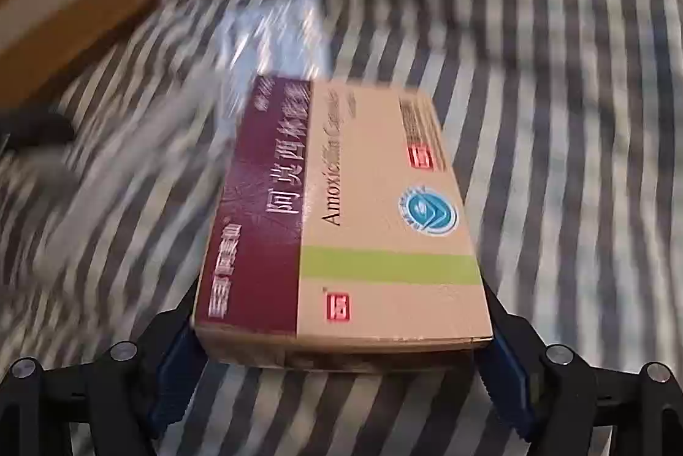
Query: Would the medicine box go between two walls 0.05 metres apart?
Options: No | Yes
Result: No
